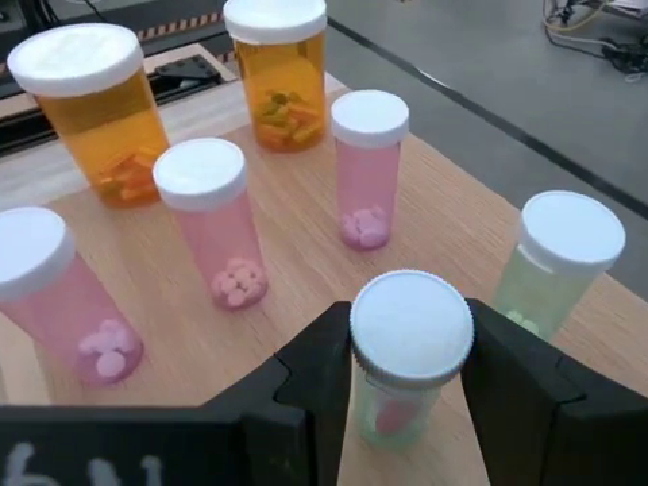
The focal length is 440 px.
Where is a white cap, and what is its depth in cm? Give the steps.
Position in the image: (412, 324)
Edge pixels: (351, 329), (473, 329)
Size in pixels = 473 - 351 = 122 px
Physical size ~ 2.5 cm
Depth = focal length * physical size / size in pixels = 440 * 2.5 / 122 = 9.0 cm
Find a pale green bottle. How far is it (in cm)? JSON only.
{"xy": [558, 263], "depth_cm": 10.9}
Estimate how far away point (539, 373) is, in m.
0.068
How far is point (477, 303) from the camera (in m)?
0.103
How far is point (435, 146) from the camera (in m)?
1.857
